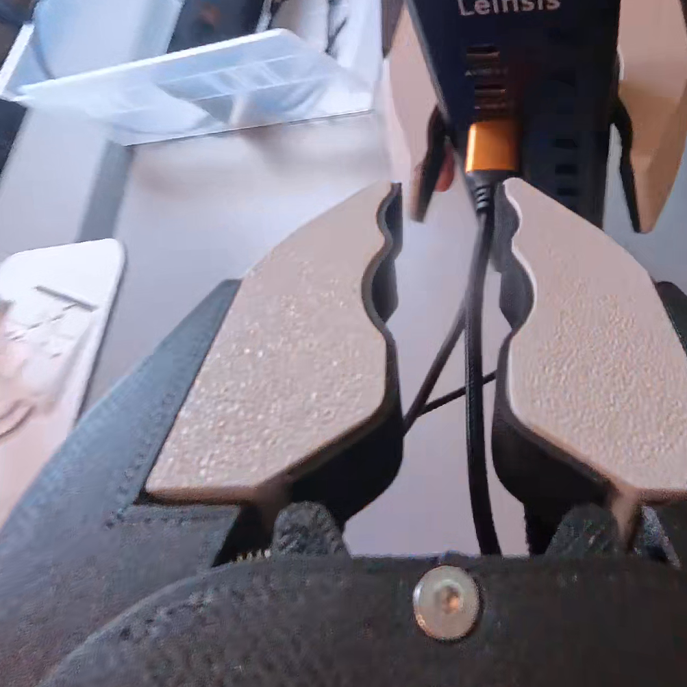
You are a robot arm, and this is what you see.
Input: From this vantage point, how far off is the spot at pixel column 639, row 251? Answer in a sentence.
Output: Seen from the camera, the spot at pixel column 639, row 251 lies at a depth of 26.1 centimetres.
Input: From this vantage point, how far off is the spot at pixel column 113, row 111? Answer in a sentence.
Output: Seen from the camera, the spot at pixel column 113, row 111 lies at a depth of 45.0 centimetres.
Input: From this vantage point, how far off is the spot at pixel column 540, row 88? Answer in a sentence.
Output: Seen from the camera, the spot at pixel column 540, row 88 lies at a depth of 12.4 centimetres.
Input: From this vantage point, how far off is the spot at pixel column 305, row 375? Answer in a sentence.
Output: Seen from the camera, the spot at pixel column 305, row 375 lies at a depth of 8.2 centimetres.
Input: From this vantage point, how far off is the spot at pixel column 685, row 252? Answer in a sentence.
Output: Seen from the camera, the spot at pixel column 685, row 252 lies at a depth of 24.8 centimetres.
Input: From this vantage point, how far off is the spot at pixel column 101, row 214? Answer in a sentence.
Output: Seen from the camera, the spot at pixel column 101, row 214 lies at a depth of 52.0 centimetres.
